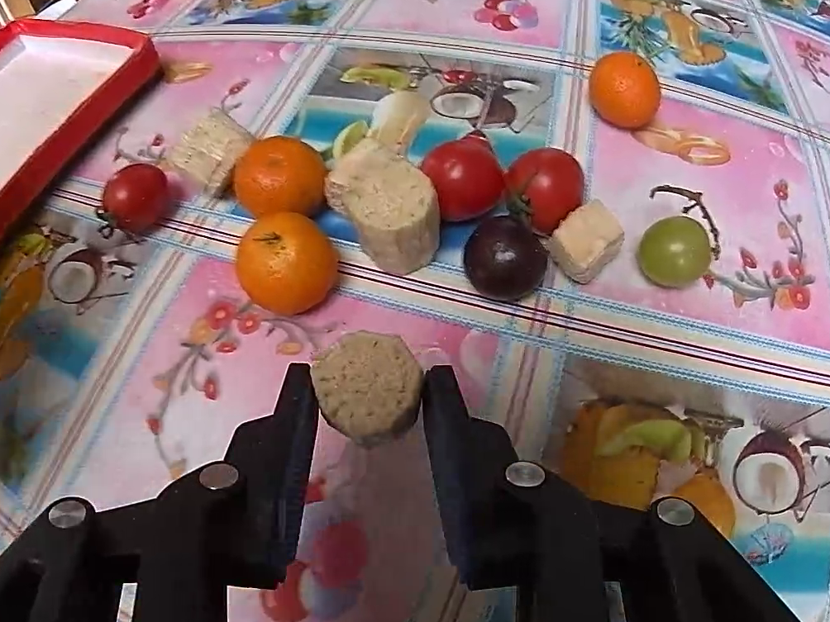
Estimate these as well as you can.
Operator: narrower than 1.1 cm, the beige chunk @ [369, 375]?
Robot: No.
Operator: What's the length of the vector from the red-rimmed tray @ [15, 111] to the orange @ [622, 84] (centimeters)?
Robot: 37.8 cm.
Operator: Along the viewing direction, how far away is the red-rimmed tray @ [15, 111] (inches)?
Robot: 11.5 in.
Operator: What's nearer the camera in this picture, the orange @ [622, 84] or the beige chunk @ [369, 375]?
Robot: The beige chunk.
